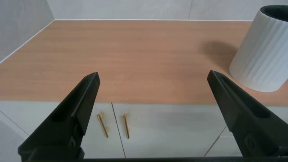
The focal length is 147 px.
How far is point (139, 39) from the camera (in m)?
0.626
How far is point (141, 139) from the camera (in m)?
0.589
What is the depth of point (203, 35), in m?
0.652
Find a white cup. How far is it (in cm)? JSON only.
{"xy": [265, 49], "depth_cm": 33.9}
